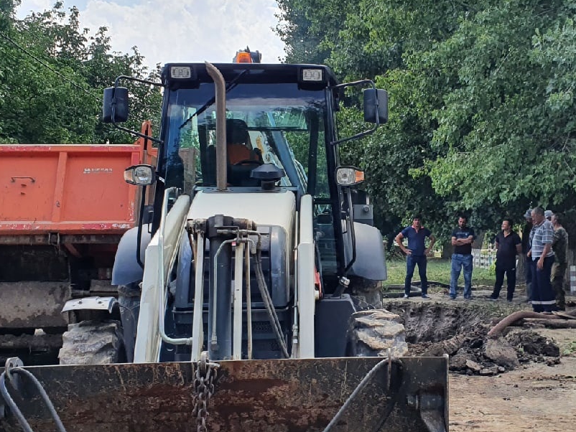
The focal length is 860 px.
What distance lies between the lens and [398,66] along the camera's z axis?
2193cm

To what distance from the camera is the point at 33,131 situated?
84.0 feet

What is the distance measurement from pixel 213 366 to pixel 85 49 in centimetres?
3014

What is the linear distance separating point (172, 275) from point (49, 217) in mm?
4409

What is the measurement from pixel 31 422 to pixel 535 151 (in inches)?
375

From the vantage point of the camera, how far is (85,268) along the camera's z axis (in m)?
9.48

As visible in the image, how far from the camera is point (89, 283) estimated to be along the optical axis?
9.45 meters

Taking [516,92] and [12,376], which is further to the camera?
[516,92]

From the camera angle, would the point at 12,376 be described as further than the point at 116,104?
No

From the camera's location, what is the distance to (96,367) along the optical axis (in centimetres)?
409

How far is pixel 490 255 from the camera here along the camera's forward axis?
27559 millimetres

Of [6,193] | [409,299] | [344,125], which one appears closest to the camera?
[6,193]

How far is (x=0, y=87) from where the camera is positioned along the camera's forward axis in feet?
75.8

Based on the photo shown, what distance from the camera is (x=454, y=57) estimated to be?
43.2ft

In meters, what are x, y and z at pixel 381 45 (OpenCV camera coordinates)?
(1.91, -3.45, 17.38)

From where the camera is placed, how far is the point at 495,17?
11820 mm

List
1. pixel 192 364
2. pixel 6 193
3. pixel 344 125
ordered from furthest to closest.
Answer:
pixel 344 125, pixel 6 193, pixel 192 364

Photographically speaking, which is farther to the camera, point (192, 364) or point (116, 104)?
point (116, 104)

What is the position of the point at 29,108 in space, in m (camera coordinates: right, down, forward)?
(-7.36, -3.09, 25.30)

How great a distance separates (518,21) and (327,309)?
24.6ft

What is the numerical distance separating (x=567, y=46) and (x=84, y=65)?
24297mm

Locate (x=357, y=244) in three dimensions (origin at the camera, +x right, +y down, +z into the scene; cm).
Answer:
(52, 21, 635)

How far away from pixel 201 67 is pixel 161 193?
3.07 ft
